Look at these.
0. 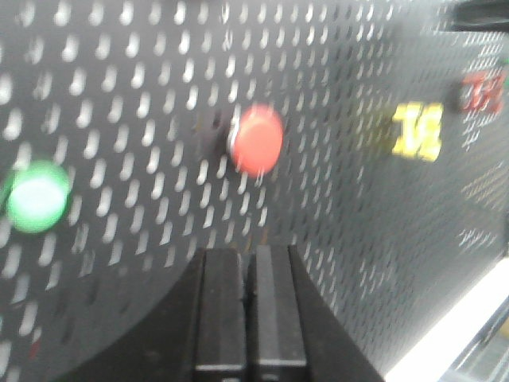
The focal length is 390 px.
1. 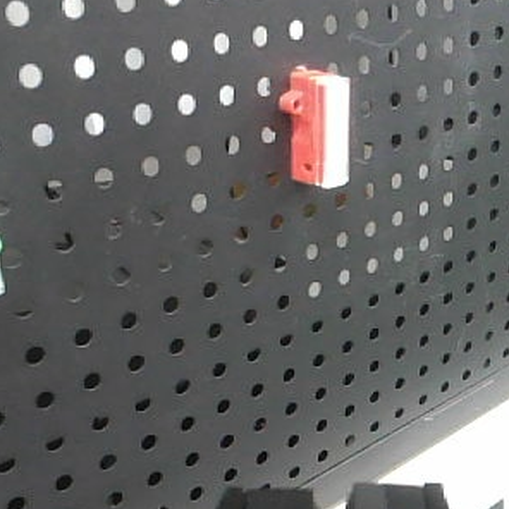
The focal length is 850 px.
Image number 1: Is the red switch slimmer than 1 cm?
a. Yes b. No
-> b
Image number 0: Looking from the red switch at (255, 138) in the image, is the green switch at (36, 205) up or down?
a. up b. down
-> b
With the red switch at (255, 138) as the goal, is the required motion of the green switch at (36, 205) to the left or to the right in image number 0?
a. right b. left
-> a
